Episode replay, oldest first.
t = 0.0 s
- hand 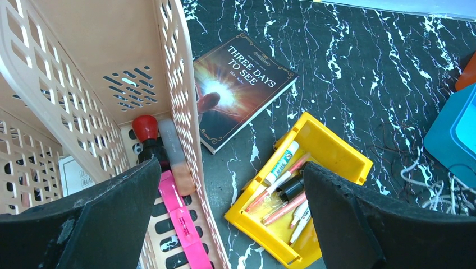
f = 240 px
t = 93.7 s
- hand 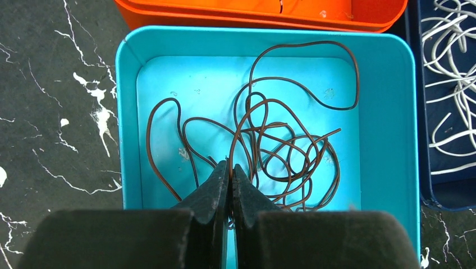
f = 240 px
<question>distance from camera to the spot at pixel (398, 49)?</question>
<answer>15.8 cm.</answer>
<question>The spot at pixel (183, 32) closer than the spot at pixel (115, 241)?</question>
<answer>No.</answer>
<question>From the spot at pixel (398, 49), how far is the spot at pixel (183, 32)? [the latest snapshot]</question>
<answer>13.9 cm.</answer>
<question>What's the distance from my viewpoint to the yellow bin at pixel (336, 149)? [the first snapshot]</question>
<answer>34.5 cm.</answer>
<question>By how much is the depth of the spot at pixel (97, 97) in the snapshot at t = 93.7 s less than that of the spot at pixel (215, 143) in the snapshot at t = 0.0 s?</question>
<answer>19.2 cm.</answer>
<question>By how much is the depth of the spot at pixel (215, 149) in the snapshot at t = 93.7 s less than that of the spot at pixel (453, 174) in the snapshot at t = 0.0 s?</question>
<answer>25.7 cm.</answer>
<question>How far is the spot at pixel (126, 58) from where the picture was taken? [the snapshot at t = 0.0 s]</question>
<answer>23.4 cm.</answer>
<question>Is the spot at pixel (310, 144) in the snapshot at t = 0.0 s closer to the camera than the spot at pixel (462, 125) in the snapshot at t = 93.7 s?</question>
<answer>No.</answer>
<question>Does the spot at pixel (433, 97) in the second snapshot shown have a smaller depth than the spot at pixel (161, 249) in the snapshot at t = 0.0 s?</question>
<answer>Yes.</answer>
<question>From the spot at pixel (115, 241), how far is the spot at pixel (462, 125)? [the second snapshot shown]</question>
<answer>30.7 cm.</answer>
